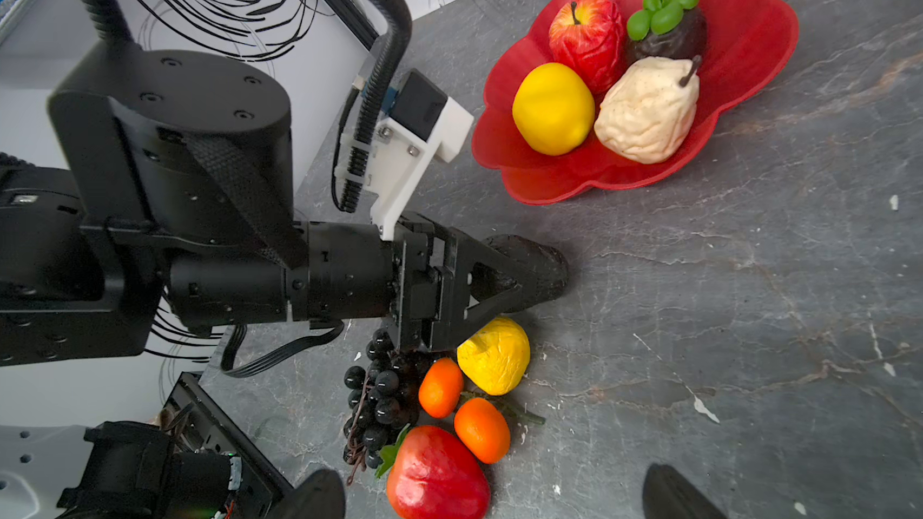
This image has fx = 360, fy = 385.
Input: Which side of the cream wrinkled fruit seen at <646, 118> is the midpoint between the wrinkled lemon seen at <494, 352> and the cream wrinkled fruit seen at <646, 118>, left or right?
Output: left
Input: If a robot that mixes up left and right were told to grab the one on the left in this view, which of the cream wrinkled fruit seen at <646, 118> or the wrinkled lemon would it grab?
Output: the cream wrinkled fruit
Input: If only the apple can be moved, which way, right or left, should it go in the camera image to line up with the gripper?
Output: left
